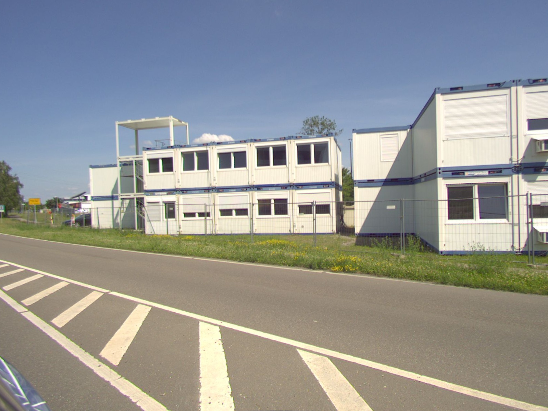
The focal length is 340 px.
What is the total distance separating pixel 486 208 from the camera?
16.4 m

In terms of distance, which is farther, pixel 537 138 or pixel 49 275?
pixel 537 138

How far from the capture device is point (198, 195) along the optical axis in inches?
835

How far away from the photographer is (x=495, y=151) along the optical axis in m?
11.1

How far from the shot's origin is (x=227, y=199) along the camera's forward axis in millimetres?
20717

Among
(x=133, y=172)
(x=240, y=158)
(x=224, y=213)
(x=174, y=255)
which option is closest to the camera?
(x=174, y=255)

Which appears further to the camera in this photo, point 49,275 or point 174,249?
point 174,249

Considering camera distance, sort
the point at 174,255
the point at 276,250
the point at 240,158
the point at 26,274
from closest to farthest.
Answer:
the point at 26,274
the point at 276,250
the point at 174,255
the point at 240,158

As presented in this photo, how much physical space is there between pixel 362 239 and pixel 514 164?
24.7 feet

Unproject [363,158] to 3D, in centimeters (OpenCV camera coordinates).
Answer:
(477, -243, 1801)

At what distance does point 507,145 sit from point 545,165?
135 centimetres

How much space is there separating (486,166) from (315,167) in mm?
9422

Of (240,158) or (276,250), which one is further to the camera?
(240,158)

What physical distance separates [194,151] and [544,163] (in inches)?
682

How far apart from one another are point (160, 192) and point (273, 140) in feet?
26.6

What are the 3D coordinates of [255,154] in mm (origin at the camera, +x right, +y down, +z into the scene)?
(-1071, -2909, 20246)

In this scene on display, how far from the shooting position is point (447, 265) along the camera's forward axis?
24.9 feet

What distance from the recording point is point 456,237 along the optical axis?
1144 centimetres

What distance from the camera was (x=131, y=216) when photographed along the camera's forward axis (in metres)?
29.6

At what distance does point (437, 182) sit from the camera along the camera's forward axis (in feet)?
38.4

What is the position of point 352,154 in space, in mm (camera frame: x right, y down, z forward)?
(4220, -2639, 18121)

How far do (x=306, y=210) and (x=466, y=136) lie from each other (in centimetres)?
1020

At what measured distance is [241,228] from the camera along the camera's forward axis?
20.5 metres
